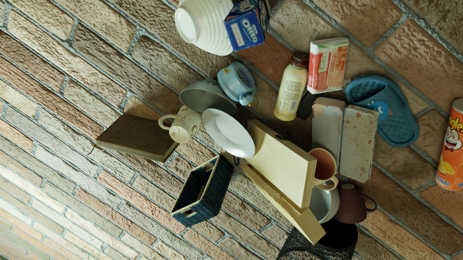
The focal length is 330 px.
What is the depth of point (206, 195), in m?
0.942
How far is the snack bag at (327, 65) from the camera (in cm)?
70.8
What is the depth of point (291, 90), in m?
0.739
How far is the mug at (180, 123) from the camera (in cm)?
91.0
